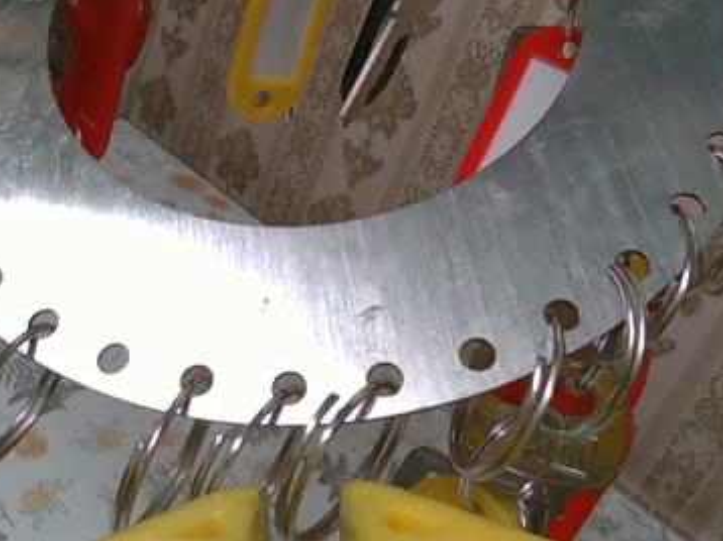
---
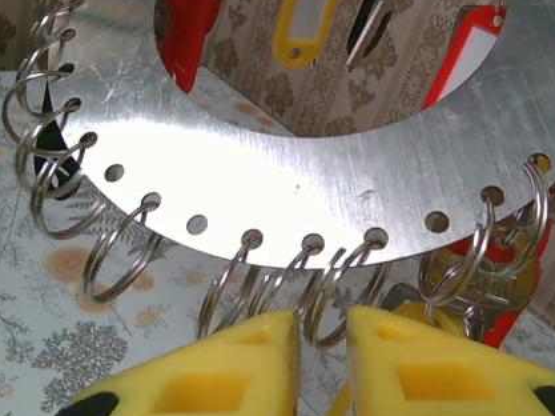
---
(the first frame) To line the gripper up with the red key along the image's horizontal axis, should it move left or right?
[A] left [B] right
[A] left
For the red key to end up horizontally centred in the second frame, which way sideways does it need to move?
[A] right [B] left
[A] right
